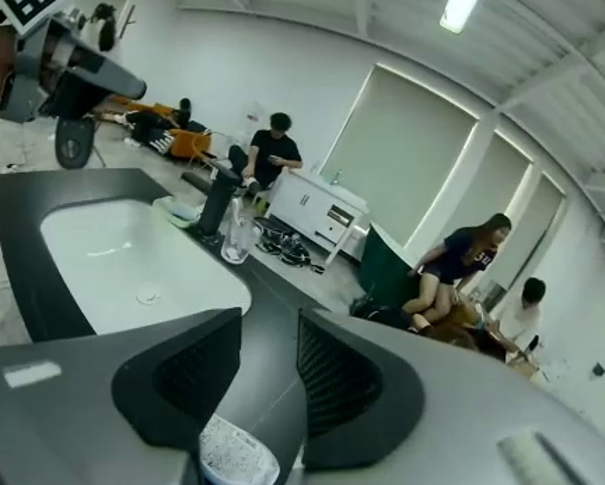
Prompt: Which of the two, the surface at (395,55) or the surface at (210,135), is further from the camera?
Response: The surface at (210,135).

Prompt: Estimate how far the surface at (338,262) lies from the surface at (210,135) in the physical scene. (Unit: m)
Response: 2.79 metres.

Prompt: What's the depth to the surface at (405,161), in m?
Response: 2.57 metres.

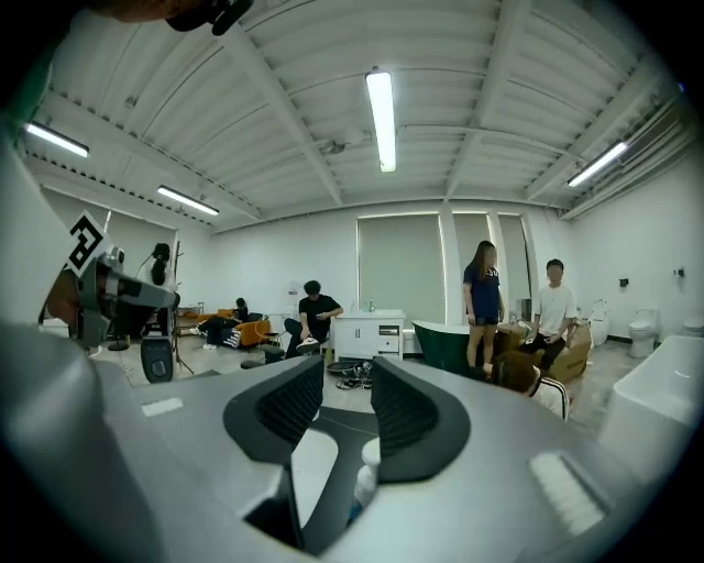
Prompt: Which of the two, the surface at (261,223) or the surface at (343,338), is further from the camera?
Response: The surface at (261,223).

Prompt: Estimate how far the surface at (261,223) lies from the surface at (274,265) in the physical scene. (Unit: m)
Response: 1.14 metres.

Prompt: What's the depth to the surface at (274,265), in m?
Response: 3.36 metres.

